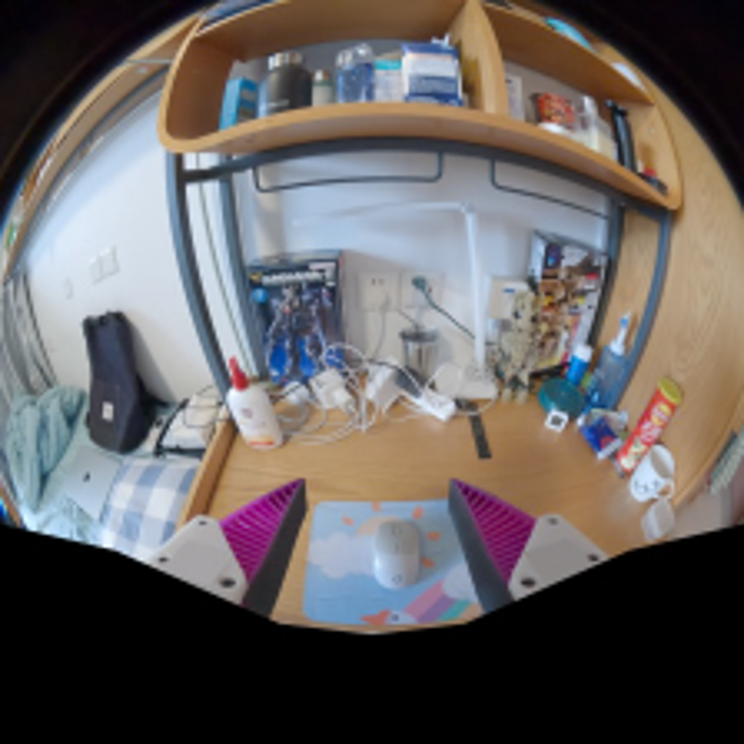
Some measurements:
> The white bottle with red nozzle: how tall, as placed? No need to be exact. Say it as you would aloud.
One hundred sixty-three millimetres
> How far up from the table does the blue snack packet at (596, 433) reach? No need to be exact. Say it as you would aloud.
Thirty millimetres
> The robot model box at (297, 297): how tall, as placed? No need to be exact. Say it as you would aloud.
Three hundred five millimetres
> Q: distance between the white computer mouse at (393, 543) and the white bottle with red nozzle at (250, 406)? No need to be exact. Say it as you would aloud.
Three hundred eighteen millimetres
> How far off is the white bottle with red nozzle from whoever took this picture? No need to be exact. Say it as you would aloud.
Four hundred sixty-seven millimetres
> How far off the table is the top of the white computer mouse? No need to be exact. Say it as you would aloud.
Forty-two millimetres
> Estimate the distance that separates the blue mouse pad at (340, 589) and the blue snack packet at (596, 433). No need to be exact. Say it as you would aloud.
Five hundred eighty-three millimetres
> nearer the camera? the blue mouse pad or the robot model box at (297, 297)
The blue mouse pad
